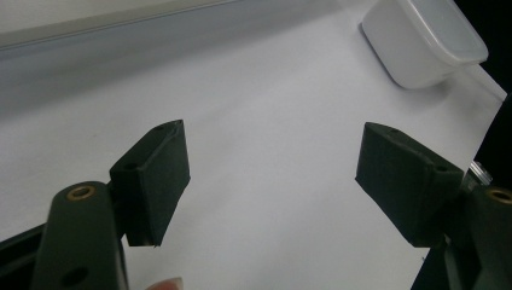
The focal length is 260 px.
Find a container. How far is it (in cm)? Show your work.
Pixel: (425, 39)
Edges: (378, 57), (463, 15)
Apparent size = sqrt((463 - 378)^2 + (57 - 15)^2) = 95 px
Physical size ≈ 11.0 cm
Depth = focal length * physical size / apparent size = 260 * 11.0 / 95 = 30.1 cm
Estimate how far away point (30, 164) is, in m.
0.138
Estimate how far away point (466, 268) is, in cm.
6.5
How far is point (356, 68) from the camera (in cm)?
30.3
